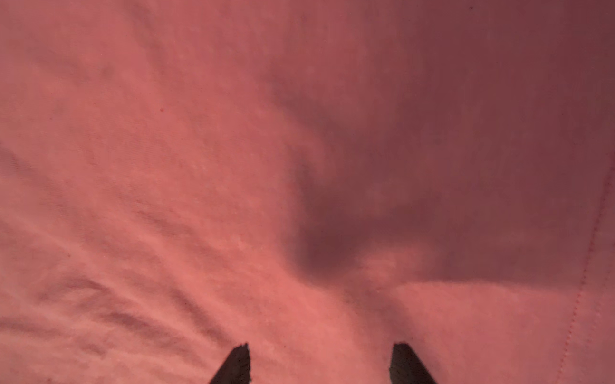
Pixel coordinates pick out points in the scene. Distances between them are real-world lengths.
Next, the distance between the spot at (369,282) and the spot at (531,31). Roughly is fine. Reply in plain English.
Roughly 9 cm in a straight line.
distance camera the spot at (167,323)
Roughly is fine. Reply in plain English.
It's roughly 14 cm from the lens.
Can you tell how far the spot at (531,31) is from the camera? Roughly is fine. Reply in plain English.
It's 8 cm away.
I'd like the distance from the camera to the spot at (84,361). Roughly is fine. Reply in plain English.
It's roughly 16 cm from the lens.
